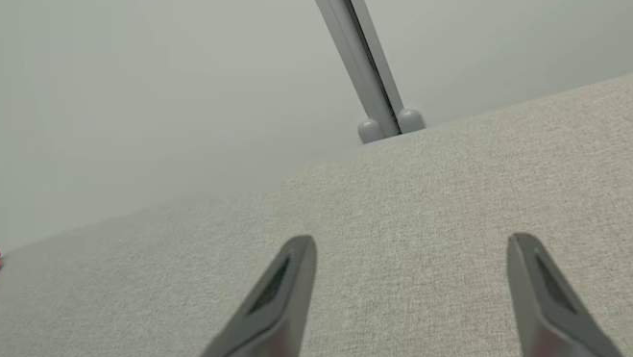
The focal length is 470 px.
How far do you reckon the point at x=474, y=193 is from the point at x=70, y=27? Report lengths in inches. Around 28.5 inches
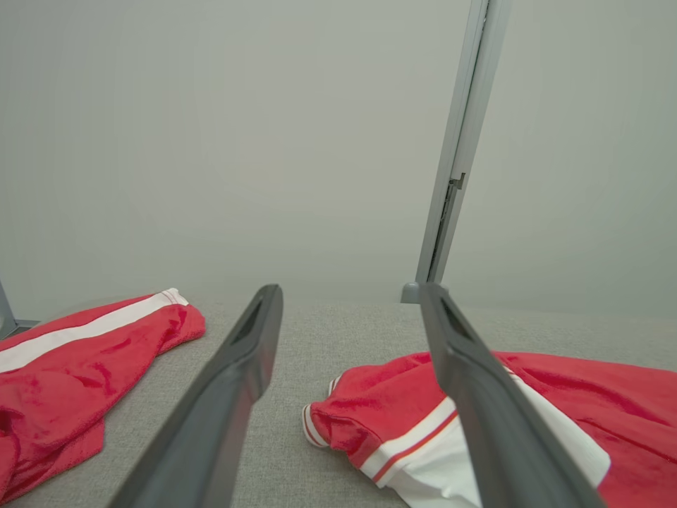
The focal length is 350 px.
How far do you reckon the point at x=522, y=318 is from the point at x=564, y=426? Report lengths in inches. Around 10.8 inches
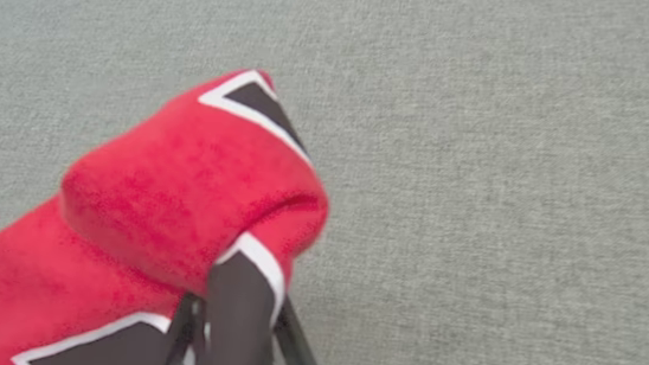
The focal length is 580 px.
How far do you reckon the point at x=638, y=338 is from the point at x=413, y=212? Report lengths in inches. Around 2.9 inches
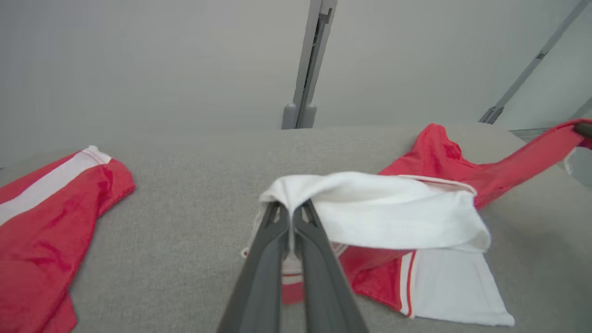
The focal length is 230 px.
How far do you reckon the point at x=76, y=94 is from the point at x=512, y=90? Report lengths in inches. Around 62.5 inches
